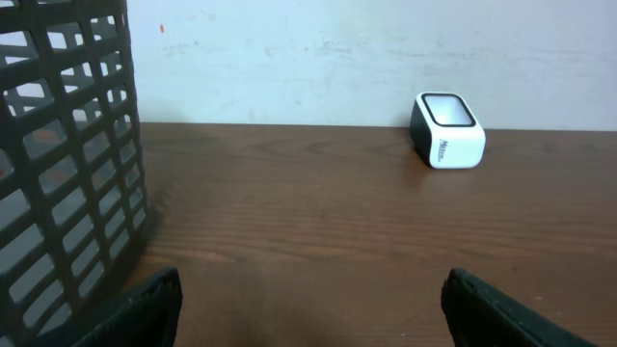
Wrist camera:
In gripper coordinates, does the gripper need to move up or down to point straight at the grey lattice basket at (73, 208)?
Down
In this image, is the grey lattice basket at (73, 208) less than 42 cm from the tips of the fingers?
Yes
